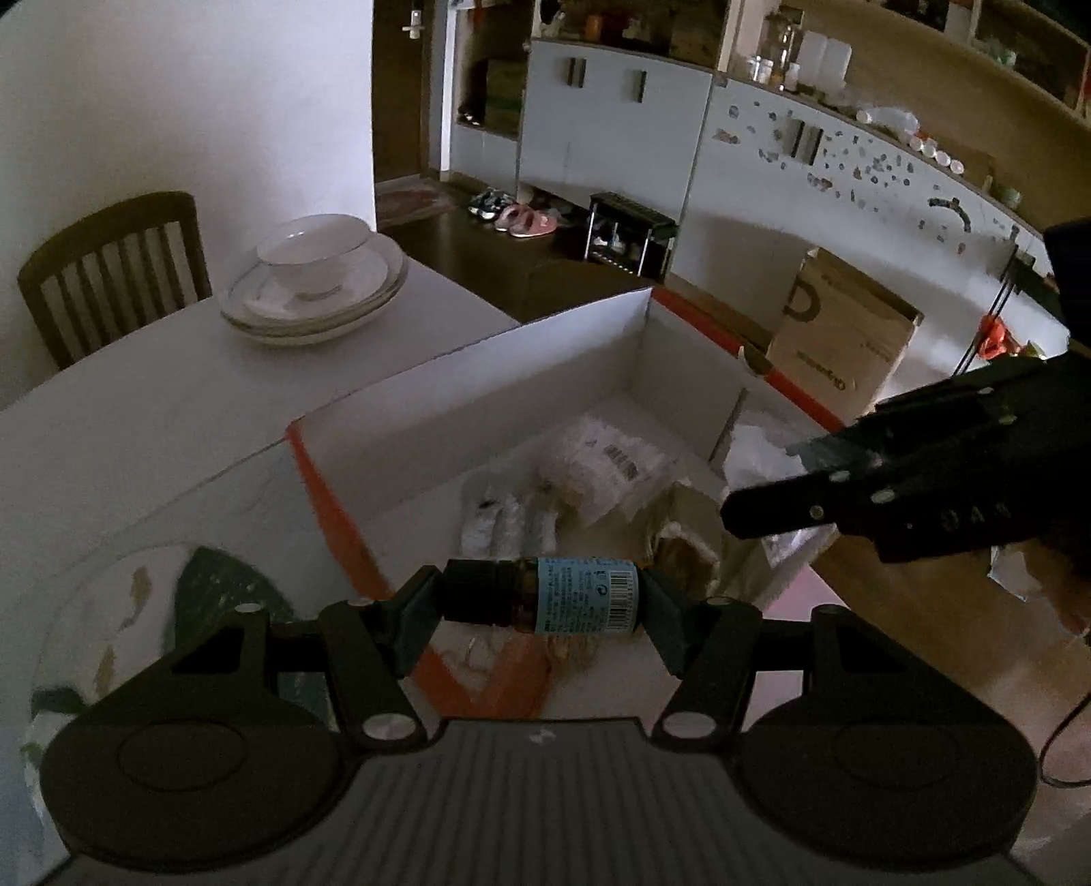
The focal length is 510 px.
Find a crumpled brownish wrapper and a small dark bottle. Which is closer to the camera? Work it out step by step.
Crumpled brownish wrapper: pixel (682, 538), depth ≈ 28.9 cm
Small dark bottle: pixel (545, 597), depth ≈ 12.6 cm
Compare the depths: 12.6 < 28.9
Closer: small dark bottle
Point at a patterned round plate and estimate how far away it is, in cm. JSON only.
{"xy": [122, 613], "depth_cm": 25.0}
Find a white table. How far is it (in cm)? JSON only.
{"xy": [171, 401], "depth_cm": 38.2}
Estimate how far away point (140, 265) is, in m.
0.785
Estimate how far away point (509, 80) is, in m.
2.015
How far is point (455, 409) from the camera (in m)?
0.316
